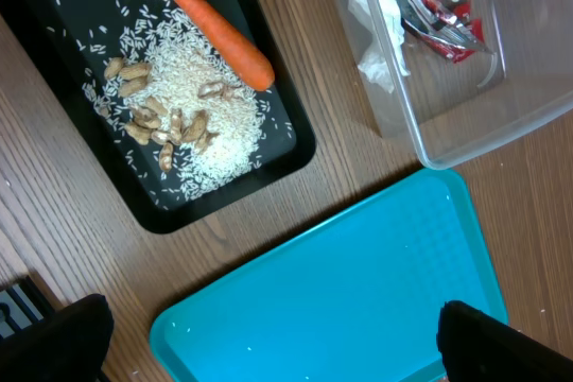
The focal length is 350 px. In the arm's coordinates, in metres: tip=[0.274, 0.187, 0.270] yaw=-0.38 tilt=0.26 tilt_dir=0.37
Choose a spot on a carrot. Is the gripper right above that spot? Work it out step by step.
Carrot: at (245, 58)
Spot straight below the gripper: (224, 153)
Error right in the image ≈ 0.020 m
Error up in the image ≈ 0.089 m
Image right, in the arm's axes = (cos(yaw), sin(yaw)) = (cos(-0.38), sin(-0.38)) = (0.929, -0.371)
Image up, in the arm's axes = (-sin(yaw), cos(yaw)) = (0.371, 0.929)
Move = error right × image right + error up × image up = 0.020 × (0.929, -0.371) + 0.089 × (0.371, 0.929) = (0.052, 0.075) m
Goal = tip + move = (0.274, 0.187) + (0.052, 0.075) = (0.326, 0.262) m
Length of the move = √(0.052² + 0.075²) = 0.091 m
Lined up (within 0.02 m)? 0.091 ≥ 0.02, so no
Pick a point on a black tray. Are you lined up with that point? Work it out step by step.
Black tray: at (165, 212)
Spot straight below the gripper: (224, 153)
Error right in the image ≈ -0.064 m
Error up in the image ≈ -0.062 m
Image right, in the arm's axes = (cos(yaw), sin(yaw)) = (cos(-0.38), sin(-0.38)) = (0.929, -0.371)
Image up, in the arm's axes = (-sin(yaw), cos(yaw)) = (0.371, 0.929)
Move = error right × image right + error up × image up = -0.064 × (0.929, -0.371) + (-0.062) × (0.371, 0.929) = (-0.082, -0.034) m
Goal = tip + move = (0.274, 0.187) + (-0.082, -0.034) = (0.192, 0.153) m
Length of the move = √((-0.082)² + (-0.034)²) = 0.089 m
Lined up (within 0.02 m)? 0.089 ≥ 0.02, so no
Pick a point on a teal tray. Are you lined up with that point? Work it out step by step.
Teal tray: at (323, 313)
Spot straight below the gripper: (224, 153)
Error right in the image ≈ 0.115 m
Error up in the image ≈ -0.205 m
Image right, in the arm's axes = (cos(yaw), sin(yaw)) = (cos(-0.38), sin(-0.38)) = (0.929, -0.371)
Image up, in the arm's axes = (-sin(yaw), cos(yaw)) = (0.371, 0.929)
Move = error right × image right + error up × image up = 0.115 × (0.929, -0.371) + (-0.205) × (0.371, 0.929) = (0.031, -0.233) m
Goal = tip + move = (0.274, 0.187) + (0.031, -0.233) = (0.305, -0.046) m
Length of the move = √(0.031² + (-0.233)²) = 0.235 m
Lined up (within 0.02 m)? 0.235 ≥ 0.02, so no
